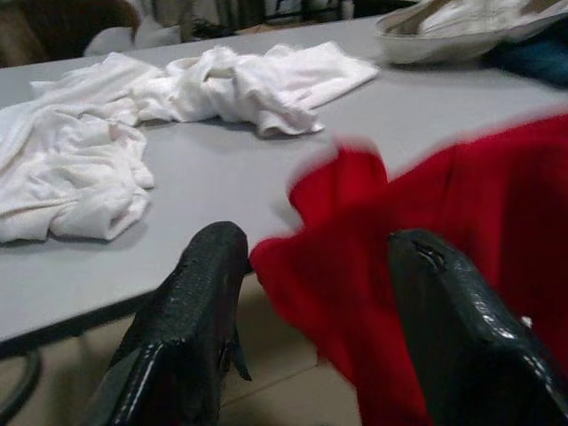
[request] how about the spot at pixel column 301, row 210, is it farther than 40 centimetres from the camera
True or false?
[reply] false
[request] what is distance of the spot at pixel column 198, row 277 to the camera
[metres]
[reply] 0.068 metres
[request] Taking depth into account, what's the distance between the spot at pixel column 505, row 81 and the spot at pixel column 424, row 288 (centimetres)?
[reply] 46.3 centimetres
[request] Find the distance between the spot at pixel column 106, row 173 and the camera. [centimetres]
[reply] 28.7 centimetres
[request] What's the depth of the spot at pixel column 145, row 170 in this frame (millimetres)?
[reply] 311 millimetres
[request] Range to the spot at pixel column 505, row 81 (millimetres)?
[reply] 437 millimetres
